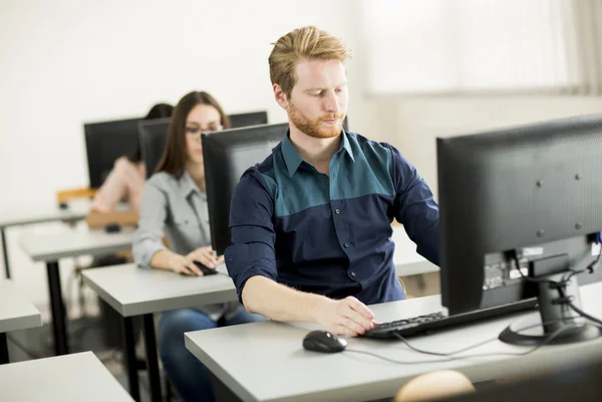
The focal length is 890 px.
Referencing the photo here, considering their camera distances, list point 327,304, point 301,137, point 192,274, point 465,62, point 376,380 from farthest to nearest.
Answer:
point 465,62 > point 192,274 > point 301,137 > point 327,304 > point 376,380

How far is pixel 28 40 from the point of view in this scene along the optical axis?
19.1 feet

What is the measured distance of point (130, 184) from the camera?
4.30m

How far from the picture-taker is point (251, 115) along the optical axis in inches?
130

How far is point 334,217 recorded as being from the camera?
2180mm

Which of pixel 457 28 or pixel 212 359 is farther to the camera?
pixel 457 28

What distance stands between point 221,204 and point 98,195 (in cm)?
198

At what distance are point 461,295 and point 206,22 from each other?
4.94 m

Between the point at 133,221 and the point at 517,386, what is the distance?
3.12 m

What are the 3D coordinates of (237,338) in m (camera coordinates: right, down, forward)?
(-0.14, 0.30, 1.93)

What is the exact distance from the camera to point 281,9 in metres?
6.44

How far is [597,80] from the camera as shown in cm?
421

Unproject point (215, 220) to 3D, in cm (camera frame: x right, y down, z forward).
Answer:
(-24, 6, 253)

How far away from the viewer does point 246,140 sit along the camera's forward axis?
8.43 ft

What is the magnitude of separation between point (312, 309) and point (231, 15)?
4720 millimetres

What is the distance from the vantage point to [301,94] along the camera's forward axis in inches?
85.0

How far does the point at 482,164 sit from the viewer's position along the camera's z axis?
1623 millimetres

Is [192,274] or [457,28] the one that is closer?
[192,274]

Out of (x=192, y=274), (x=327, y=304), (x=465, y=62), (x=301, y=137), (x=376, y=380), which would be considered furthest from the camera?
(x=465, y=62)

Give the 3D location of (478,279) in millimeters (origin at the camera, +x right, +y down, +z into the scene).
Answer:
(328, 146, 1649)

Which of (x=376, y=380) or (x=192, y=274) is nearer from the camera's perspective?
(x=376, y=380)

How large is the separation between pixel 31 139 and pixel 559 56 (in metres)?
3.38

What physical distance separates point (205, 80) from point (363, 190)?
4.23 meters
